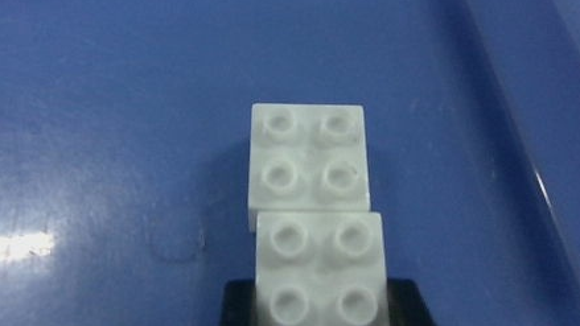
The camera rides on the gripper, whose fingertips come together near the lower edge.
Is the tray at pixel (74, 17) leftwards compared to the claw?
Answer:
Yes.
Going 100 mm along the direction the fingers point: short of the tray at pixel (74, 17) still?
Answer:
No.
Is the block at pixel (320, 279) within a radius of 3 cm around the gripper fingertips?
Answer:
Yes.
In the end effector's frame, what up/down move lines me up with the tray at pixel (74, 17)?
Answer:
79 mm up.
